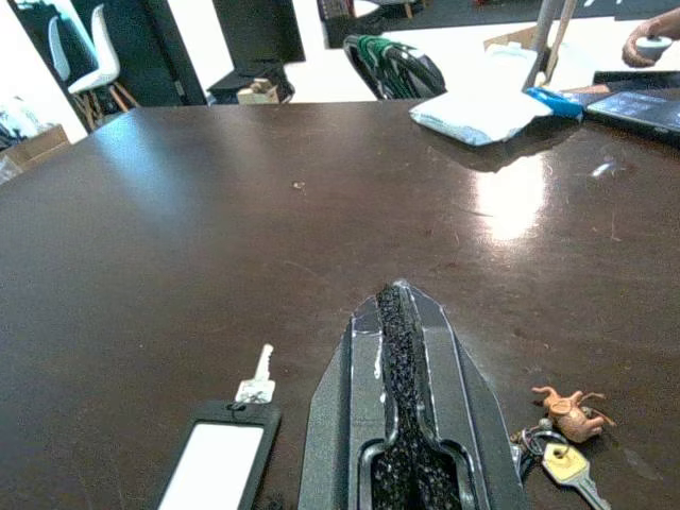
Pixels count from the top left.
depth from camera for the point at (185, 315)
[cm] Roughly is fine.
Looks like 38 cm.
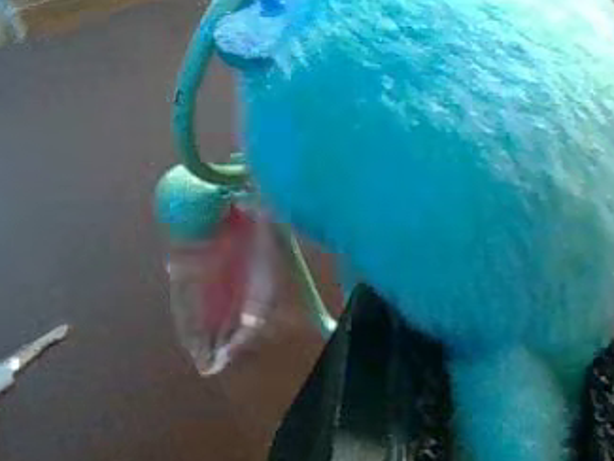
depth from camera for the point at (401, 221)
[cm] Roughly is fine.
Looks like 7 cm.
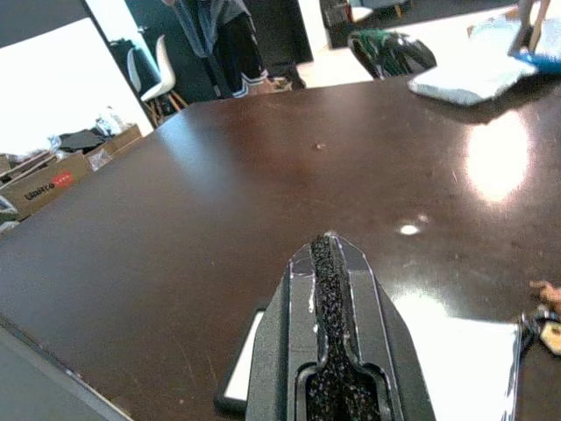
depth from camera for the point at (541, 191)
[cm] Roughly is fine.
Looks like 33 cm.
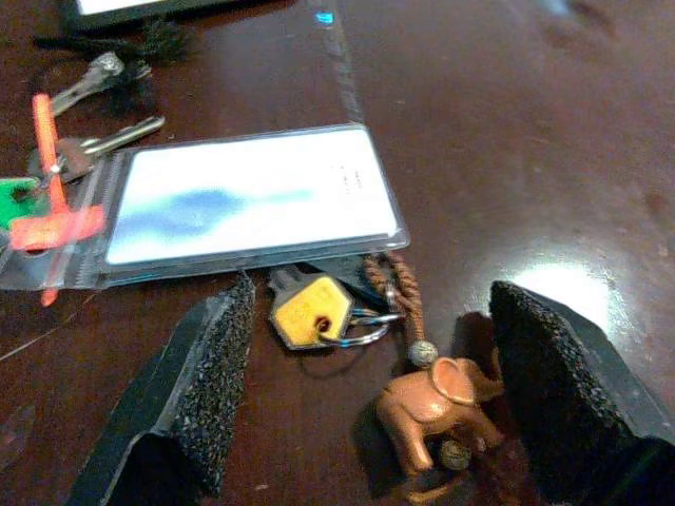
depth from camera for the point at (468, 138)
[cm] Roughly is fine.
Looks like 16 cm.
